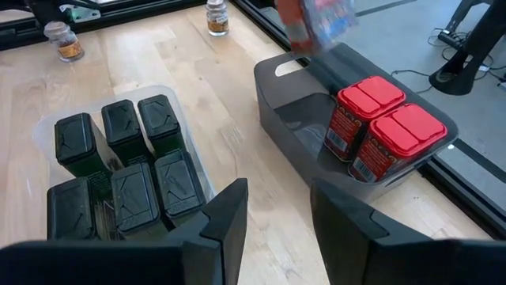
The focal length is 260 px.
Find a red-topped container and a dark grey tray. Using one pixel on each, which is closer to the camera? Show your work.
Red-topped container: pixel (371, 97), depth ~ 26.8 cm
Dark grey tray: pixel (296, 102), depth ~ 38.8 cm
Comparison: 26.8 < 38.8
Closer: red-topped container
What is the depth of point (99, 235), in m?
0.182
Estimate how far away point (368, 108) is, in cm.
25.8
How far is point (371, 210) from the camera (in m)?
0.074
